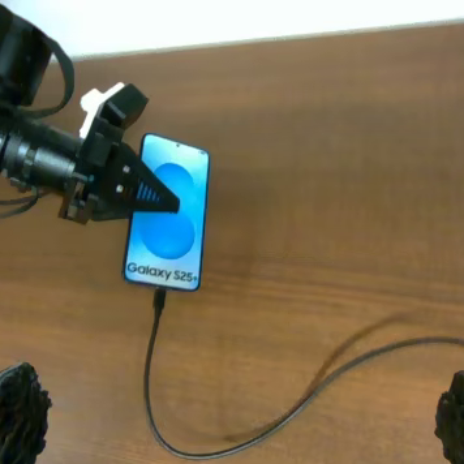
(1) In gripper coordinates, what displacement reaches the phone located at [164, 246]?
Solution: left: 81 millimetres, then down: 111 millimetres, then forward: 294 millimetres
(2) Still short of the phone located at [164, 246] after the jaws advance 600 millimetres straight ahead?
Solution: no
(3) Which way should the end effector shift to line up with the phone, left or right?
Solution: left
